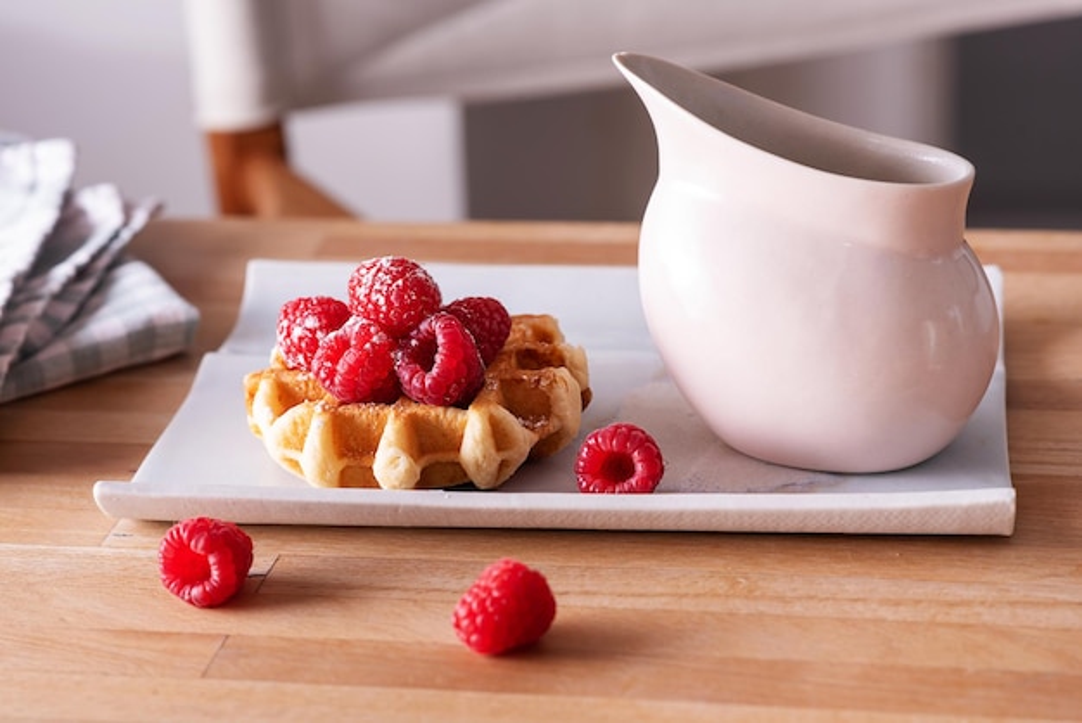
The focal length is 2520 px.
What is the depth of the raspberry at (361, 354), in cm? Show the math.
Edge pixels: (311, 362), (394, 361)
True size ~ 2.1 cm
Apparent size = sqrt((394 - 311)**2 + (362 - 361)**2) = 83 px
Distance from the camera = focal length * true size / apparent size = 2520 * 2.1 / 83 = 63.8 cm
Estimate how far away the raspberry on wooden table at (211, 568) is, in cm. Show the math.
Edge pixels: (158, 562), (252, 562)
True size ~ 2.3 cm
Apparent size = 252 - 158 = 94 px
Distance from the camera = focal length * true size / apparent size = 2520 * 2.3 / 94 = 61.7 cm
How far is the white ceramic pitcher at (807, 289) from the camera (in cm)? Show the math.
Edge pixels: (799, 110), (799, 469)
True size ~ 9.1 cm
Apparent size = 469 - 110 = 359 px
Distance from the camera = focal length * true size / apparent size = 2520 * 9.1 / 359 = 63.9 cm
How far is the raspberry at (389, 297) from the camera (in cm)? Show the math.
Edge pixels: (348, 297), (441, 297)
True size ~ 2.4 cm
Apparent size = 441 - 348 = 93 px
Distance from the camera = focal length * true size / apparent size = 2520 * 2.4 / 93 = 65.0 cm
